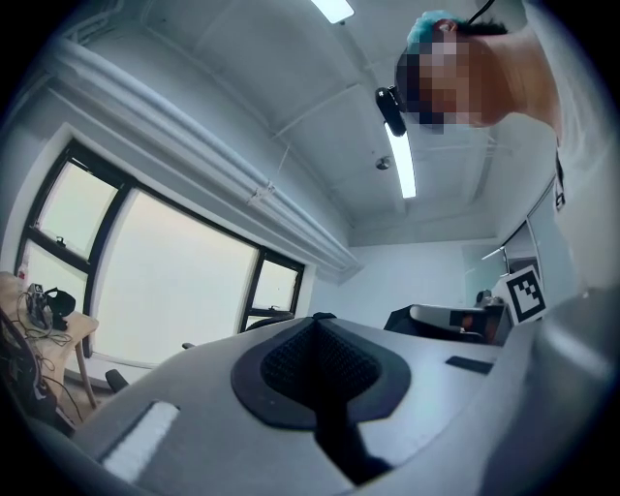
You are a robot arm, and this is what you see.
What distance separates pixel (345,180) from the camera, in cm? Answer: The camera is 246.5 centimetres from pixel (345,180).
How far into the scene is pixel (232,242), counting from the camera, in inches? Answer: Pixel (232,242) sits about 65.2 inches away.
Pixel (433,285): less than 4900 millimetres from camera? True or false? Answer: true
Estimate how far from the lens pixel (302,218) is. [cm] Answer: Maybe 146.7 centimetres.
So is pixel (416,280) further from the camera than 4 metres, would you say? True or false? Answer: false
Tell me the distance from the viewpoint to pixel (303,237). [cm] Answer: It's roughly 198.5 centimetres from the lens.
